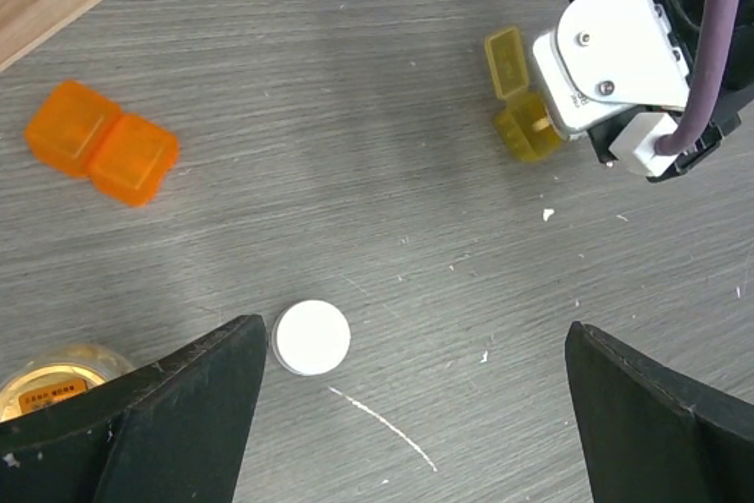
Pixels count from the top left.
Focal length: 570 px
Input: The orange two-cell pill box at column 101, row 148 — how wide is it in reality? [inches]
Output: 1.4 inches
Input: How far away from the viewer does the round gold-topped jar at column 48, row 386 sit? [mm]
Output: 179 millimetres
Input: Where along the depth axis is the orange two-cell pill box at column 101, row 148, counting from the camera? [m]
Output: 0.257 metres
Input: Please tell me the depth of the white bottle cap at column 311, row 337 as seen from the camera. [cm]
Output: 29.4 centimetres
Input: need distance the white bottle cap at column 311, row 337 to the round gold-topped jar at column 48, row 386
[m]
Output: 0.131 metres
